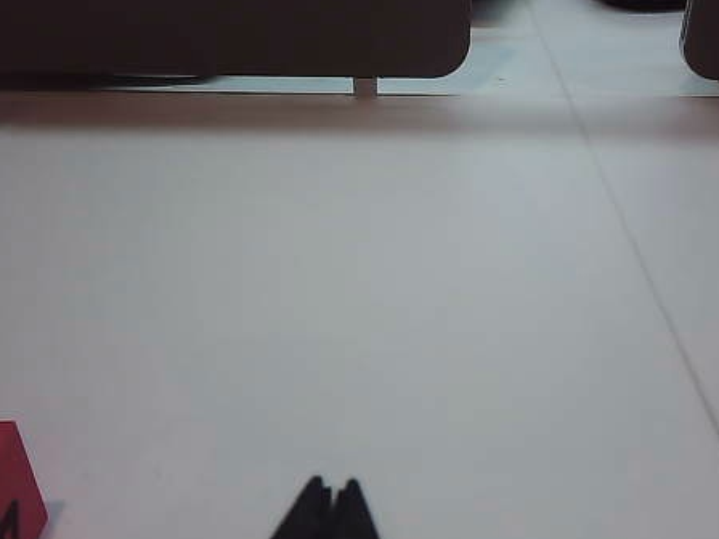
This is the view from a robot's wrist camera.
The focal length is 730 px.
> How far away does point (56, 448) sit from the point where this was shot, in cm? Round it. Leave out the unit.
33
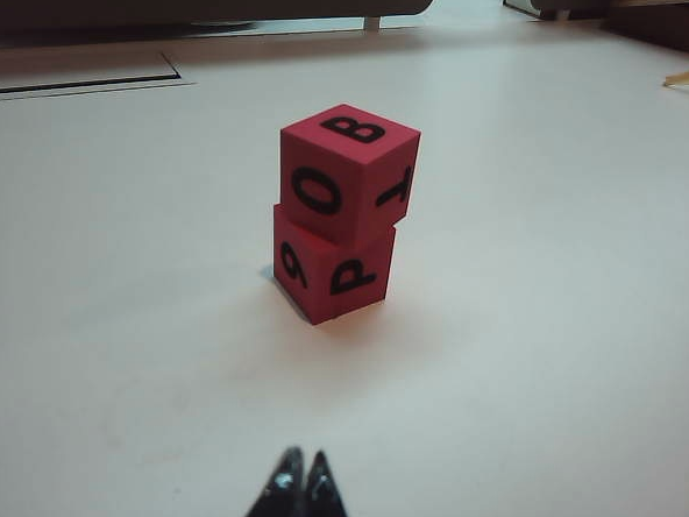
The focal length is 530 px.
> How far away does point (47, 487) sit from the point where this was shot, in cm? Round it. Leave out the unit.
21
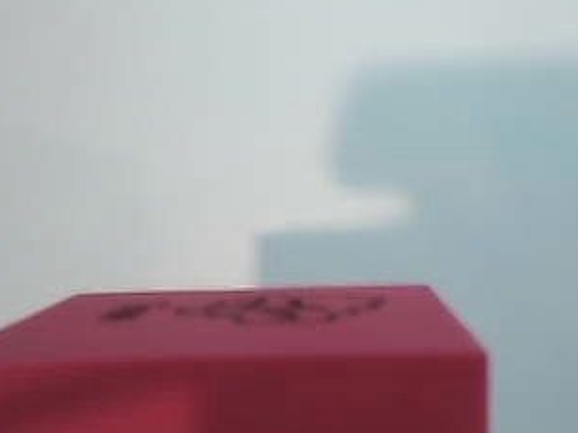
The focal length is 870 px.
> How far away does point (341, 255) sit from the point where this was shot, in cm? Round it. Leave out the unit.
19
